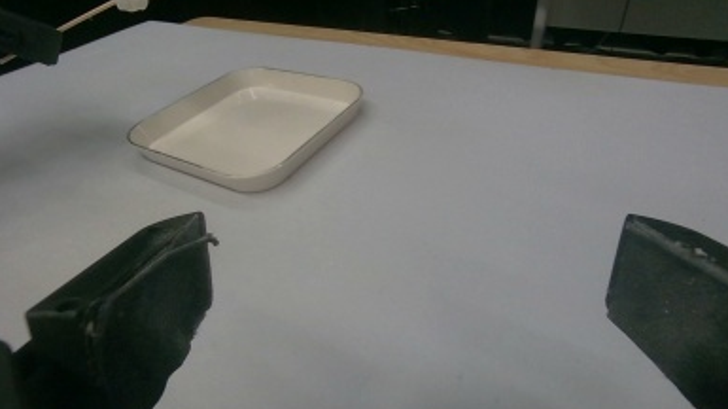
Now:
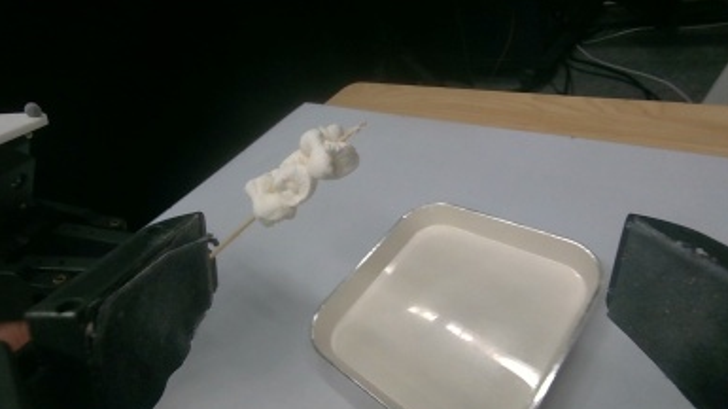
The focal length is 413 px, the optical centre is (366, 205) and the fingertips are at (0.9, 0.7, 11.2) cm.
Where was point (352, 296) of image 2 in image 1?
[175, 120]
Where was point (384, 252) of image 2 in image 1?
[208, 95]
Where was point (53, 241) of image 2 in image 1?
out of view
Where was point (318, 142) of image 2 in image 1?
out of view
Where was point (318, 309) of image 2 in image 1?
[137, 124]
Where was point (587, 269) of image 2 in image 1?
[351, 97]
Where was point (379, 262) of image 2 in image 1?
[202, 101]
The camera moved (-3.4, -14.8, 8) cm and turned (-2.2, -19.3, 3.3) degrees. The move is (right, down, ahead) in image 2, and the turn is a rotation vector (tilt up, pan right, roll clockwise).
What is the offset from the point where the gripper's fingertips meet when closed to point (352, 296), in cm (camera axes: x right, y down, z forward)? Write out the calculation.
In image 1: (175, 120)
Lens distortion: small
Corrected for the turn = (175, 120) rotated by (2.2, 19.3, -3.3) degrees = (321, 118)
Disparity in y = 118 - 296 = -178 px
Pixels from centre = 118 - 205 = -87 px
Depth = (focal length * move down - pixels from centre * move ahead) / disparity = (413 * (-14.8) - (-87) * 8) / (-178) = (-6112.4 - (-696)) / (-178) = -5416.4 / (-178) = 30.4 cm
Right of the camera = (x - centre x) * depth / focal length = (352 - 366) * 30.4 / 413 = -1.0 cm
Down from the camera = (y - centre y) * depth / focal length = (296 - 205) * 30.4 / 413 = 6.7 cm
Offset = (right, down, depth) - fingertips = (-1.0, 6.7, 30.4) - (0.9, 0.7, 11.2) = (-1.9, 6.0, 19.2) cm
Would the fingertips close on that exact spot? no
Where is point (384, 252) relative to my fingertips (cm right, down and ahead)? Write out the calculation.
In image 1: (208, 95)
Lens distortion: small
Corrected for the turn = (208, 95) rotated by (2.2, 19.3, -3.3) degrees = (347, 91)
Disparity in y = 91 - 252 = -161 px
Pixels from centre = 91 - 205 = -114 px
Depth = (focal length * move down - pixels from centre * move ahead) / disparity = (413 * (-14.8) - (-114) * 8) / (-161) = (-6112.4 - (-912)) / (-161) = -5200.4 / (-161) = 32.3 cm
Right of the camera = (x - centre x) * depth / focal length = (384 - 366) * 32.3 / 413 = 1.4 cm
Down from the camera = (y - centre y) * depth / focal length = (252 - 205) * 32.3 / 413 = 3.7 cm
Offset = (right, down, depth) - fingertips = (1.4, 3.7, 32.3) - (0.9, 0.7, 11.2) = (0.5, 3.0, 21.1) cm
Would the fingertips close on that exact spot? no
